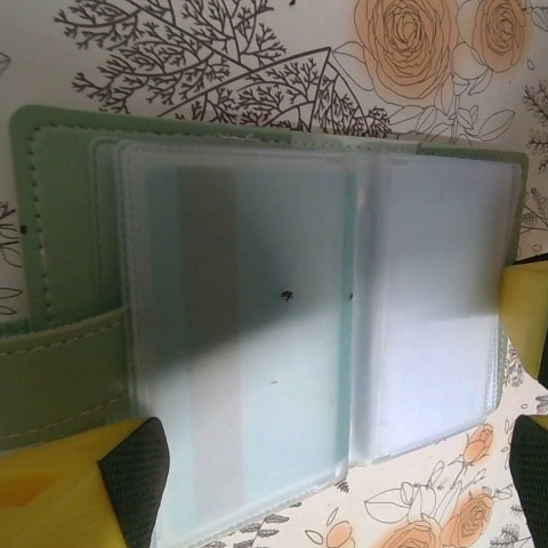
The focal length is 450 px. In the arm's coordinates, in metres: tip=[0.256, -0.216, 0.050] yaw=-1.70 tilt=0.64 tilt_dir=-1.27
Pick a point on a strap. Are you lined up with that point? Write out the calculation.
Strap: pixel (38, 387)
Where the gripper would land if lowered straight down: (275, 387)
Error right in the picture ~ -0.051 m
Error up in the picture ~ 0.013 m
Picture right, in the arm's axes = (cos(yaw), sin(yaw)) = (cos(-1.70), sin(-1.70)) = (-0.129, -0.992)
Picture up, in the arm's axes = (-sin(yaw), cos(yaw)) = (0.992, -0.129)
Move = error right * picture right + error up * picture up = -0.051 * (-0.129, -0.992) + 0.013 * (0.992, -0.129) = (0.019, 0.049) m
Target = tip + move = (0.256, -0.216) + (0.019, 0.049) = (0.275, -0.167) m
Distance to move = sqrt(0.019**2 + 0.049**2) = 0.053 m
Lined up (within 0.02 m)? 0.053 >= 0.02, so no
